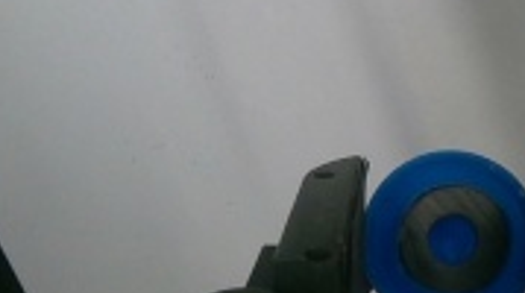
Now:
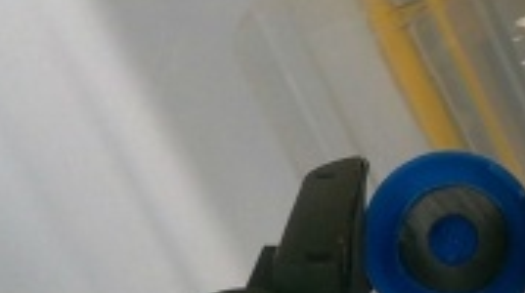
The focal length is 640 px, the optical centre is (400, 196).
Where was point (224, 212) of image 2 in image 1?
[502, 72]
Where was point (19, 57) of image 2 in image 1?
out of view
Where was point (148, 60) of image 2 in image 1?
out of view
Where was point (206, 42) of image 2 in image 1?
out of view
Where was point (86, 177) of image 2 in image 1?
out of view
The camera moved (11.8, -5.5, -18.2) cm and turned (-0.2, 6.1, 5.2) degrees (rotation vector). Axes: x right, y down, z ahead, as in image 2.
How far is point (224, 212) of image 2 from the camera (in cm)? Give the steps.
In image 1: (502, 72)
Lens distortion: small
Corrected for the turn = (502, 72) rotated by (0.2, -6.1, -5.2) degrees = (422, 65)
Parallax in x = 422 − 224 = 198 px
Pixels from centre = 422 − 400 = 22 px
Depth = (focal length × move right − pixels from centre × move ahead) ÷ parallax = (640 × 11.8 − 22 × (-18.2)) ÷ 198 = (7552 − (-400.4)) ÷ 198 = 7952.4 ÷ 198 = 40.2 cm
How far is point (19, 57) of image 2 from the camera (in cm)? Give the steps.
In image 1: out of view, so can't triangulate
Depth by eye ≈ 36.7 cm
